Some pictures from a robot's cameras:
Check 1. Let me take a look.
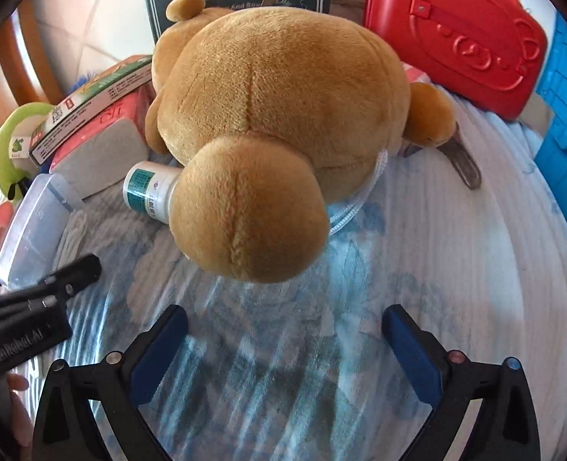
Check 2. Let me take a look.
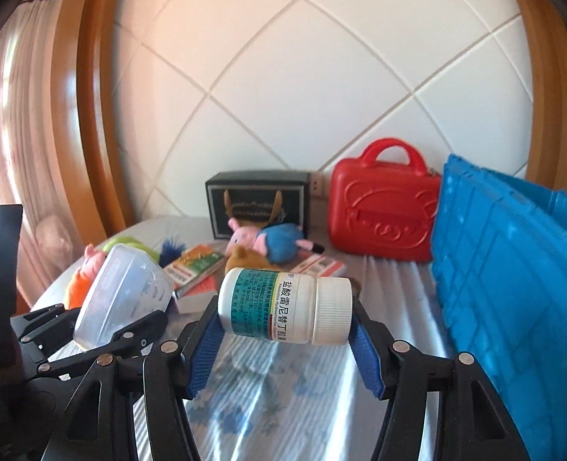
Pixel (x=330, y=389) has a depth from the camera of 28 centimetres.
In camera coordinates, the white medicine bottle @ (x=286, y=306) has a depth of 9 centimetres.
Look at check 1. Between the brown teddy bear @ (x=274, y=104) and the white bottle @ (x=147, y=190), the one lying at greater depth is the white bottle.
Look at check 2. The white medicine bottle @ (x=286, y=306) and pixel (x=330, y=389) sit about 28 centimetres from each other.
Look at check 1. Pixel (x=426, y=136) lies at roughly 9 centimetres from the camera.
